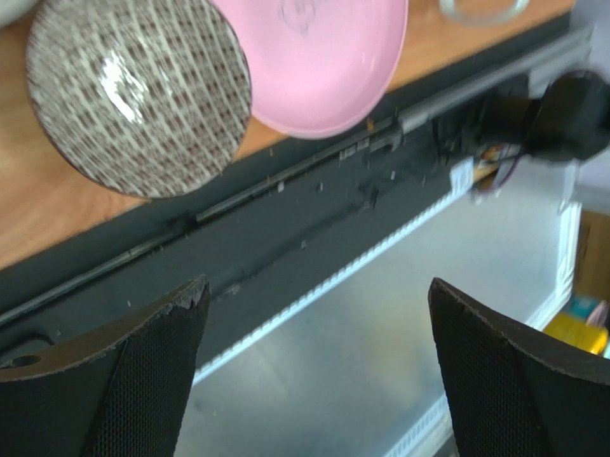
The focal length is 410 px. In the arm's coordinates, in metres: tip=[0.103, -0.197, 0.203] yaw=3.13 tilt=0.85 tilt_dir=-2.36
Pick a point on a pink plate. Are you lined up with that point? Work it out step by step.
Pink plate: at (328, 56)
Going straight down, the gripper lands at: (151, 193)
Error right in the picture ≈ 0.159 m
Error up in the picture ≈ 0.101 m
Picture right, in the arm's axes = (cos(yaw), sin(yaw)) = (cos(3.13), sin(3.13)) = (-1.000, 0.012)
Picture up, in the arm's axes = (-sin(yaw), cos(yaw)) = (-0.012, -1.000)
Move = error right × picture right + error up × picture up = 0.159 × (-1.000, 0.012) + 0.101 × (-0.012, -1.000) = (-0.160, -0.099) m
Goal = tip + move = (0.103, -0.197) + (-0.160, -0.099) = (-0.057, -0.296) m
Length of the move = √((-0.160)² + (-0.099)²) = 0.188 m
Lined up (within 0.02 m)? 0.188 ≥ 0.02, so no
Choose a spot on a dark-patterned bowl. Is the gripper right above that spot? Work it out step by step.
Dark-patterned bowl: at (138, 95)
Going straight down, the gripper lands at: (151, 193)
Error right in the picture ≈ -0.018 m
Error up in the picture ≈ 0.067 m
Picture right, in the arm's axes = (cos(yaw), sin(yaw)) = (cos(3.13), sin(3.13)) = (-1.000, 0.012)
Picture up, in the arm's axes = (-sin(yaw), cos(yaw)) = (-0.012, -1.000)
Move = error right × picture right + error up × picture up = -0.018 × (-1.000, 0.012) + 0.067 × (-0.012, -1.000) = (0.017, -0.067) m
Goal = tip + move = (0.103, -0.197) + (0.017, -0.067) = (0.120, -0.264) m
Length of the move = √(0.017² + (-0.067)²) = 0.069 m
Lined up (within 0.02 m)? 0.069 ≥ 0.02, so no
